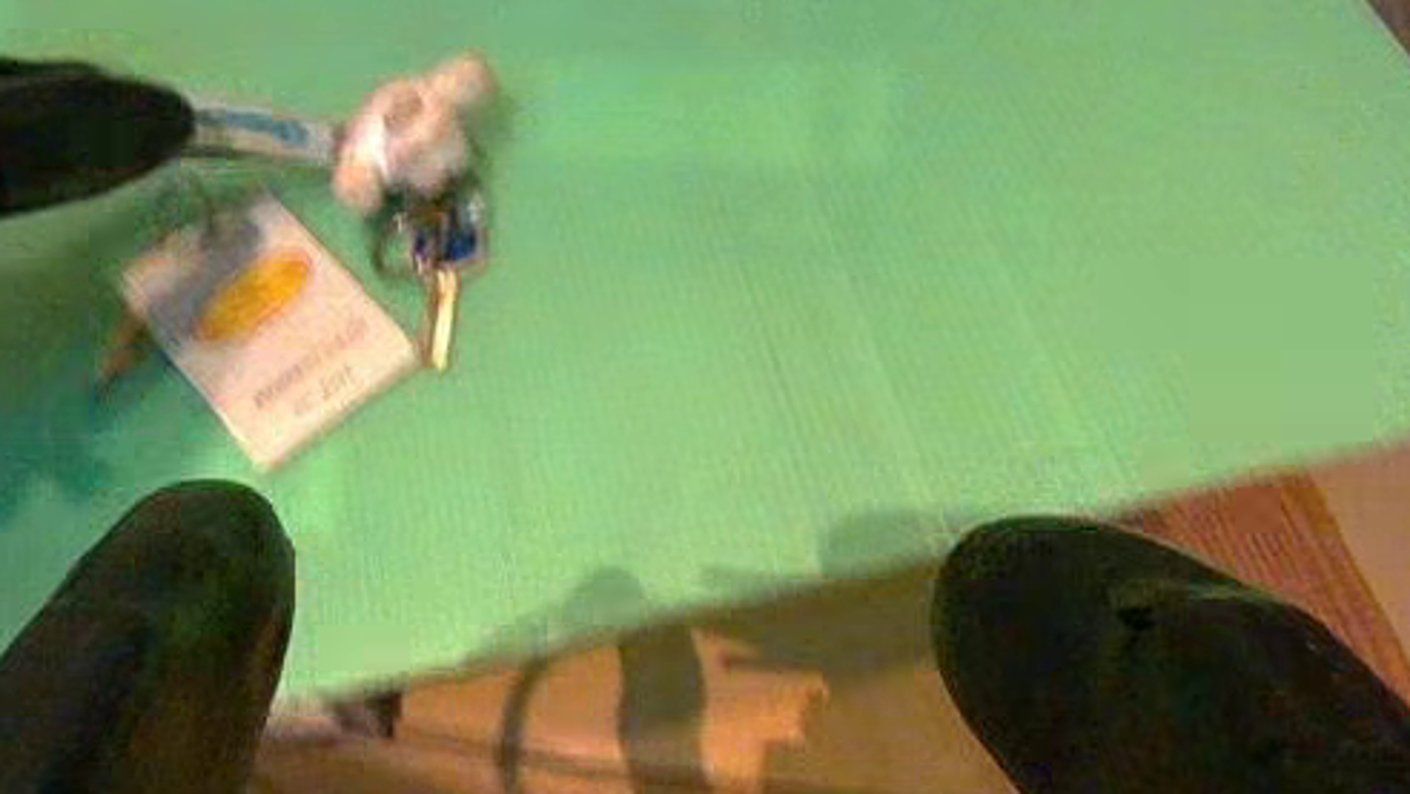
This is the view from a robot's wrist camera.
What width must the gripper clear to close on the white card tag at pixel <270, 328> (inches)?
Probably around 2.0 in.
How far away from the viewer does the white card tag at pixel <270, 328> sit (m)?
0.307 m from the camera.
